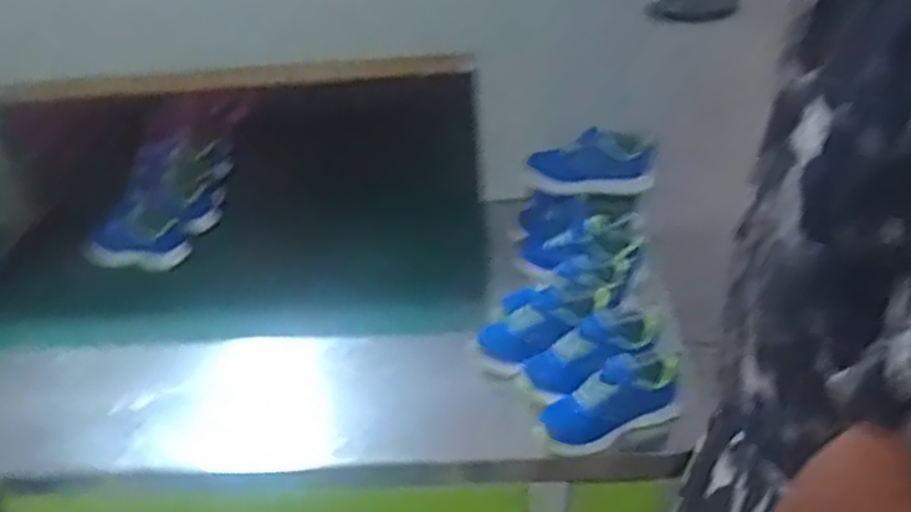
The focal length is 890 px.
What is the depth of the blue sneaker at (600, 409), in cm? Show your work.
Edge pixels: (543, 432), (678, 371)
True size across the line of sight ≈ 16.8 cm
Apparent size = √((678 − 543)² + (432 − 371)²) = 148 px
Distance = focal length × true size ÷ apparent size = 890 × 16.8 ÷ 148 = 101.0 cm
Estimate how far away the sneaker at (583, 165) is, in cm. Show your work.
Edge pixels: (526, 160), (655, 160)
True size across the line of sight ≈ 18.6 cm
Apparent size = 655 − 526 = 129 px
Distance = focal length × true size ÷ apparent size = 890 × 18.6 ÷ 129 = 128.3 cm
